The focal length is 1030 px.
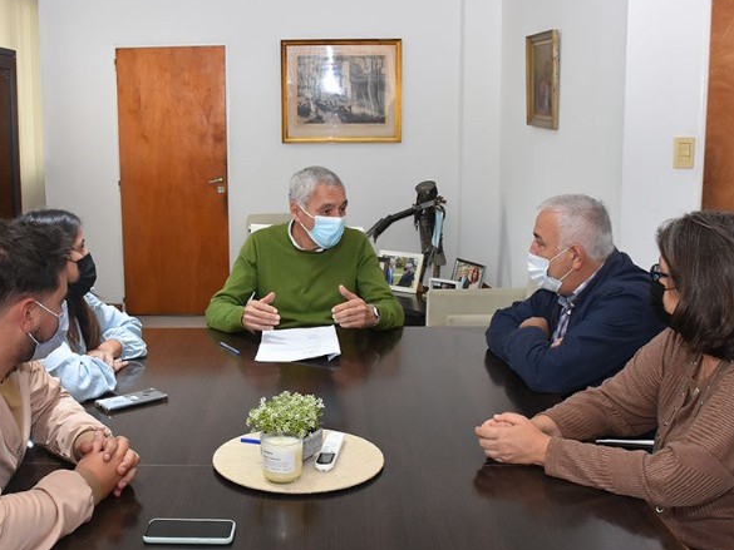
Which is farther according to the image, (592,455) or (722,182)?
(722,182)

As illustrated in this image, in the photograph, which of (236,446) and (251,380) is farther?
(251,380)

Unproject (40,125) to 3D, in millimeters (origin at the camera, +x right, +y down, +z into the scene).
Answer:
(-2330, -1066, 7284)

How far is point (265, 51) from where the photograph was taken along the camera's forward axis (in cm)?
759

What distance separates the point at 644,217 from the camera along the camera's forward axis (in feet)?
14.7

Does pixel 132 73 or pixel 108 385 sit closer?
pixel 108 385

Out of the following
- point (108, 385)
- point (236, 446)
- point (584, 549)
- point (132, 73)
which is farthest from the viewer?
point (132, 73)

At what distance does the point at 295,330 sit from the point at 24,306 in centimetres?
160

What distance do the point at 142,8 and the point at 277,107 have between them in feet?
4.02

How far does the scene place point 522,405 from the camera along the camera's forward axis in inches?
106

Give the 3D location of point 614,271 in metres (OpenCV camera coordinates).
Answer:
(0.72, -0.01, 3.03)

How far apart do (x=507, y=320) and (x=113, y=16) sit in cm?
528

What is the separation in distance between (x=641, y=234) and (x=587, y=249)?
1545 millimetres

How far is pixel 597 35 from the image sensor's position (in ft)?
16.0

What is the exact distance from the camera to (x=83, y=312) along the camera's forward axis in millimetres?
3177

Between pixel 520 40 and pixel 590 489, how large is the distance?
514 cm

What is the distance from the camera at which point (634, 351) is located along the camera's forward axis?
2873 millimetres

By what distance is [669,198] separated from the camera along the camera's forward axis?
4469mm

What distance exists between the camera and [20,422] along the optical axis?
218 cm

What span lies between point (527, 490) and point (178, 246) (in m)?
5.99

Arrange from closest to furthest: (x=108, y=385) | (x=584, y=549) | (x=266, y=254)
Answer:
1. (x=584, y=549)
2. (x=108, y=385)
3. (x=266, y=254)

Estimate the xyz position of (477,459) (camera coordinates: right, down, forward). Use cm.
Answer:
(24, 41, 227)

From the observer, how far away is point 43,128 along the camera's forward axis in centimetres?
763
